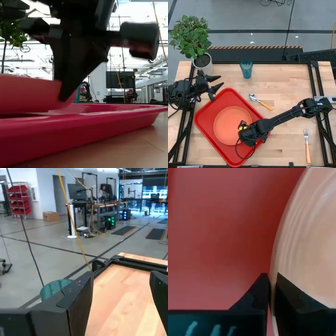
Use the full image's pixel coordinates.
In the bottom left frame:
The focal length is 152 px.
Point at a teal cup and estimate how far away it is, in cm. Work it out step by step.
Location: (53, 288)
Edges: (40, 295), (66, 279)
Apparent size = sqrt((66 - 40)**2 + (295 - 279)**2) = 31 px
Real size ~ 7.0 cm
Depth = focal length * real size / apparent size = 152 * 7.0 / 31 = 34.3 cm
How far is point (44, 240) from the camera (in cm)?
420.3
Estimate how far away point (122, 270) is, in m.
0.76
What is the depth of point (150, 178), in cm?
591.8
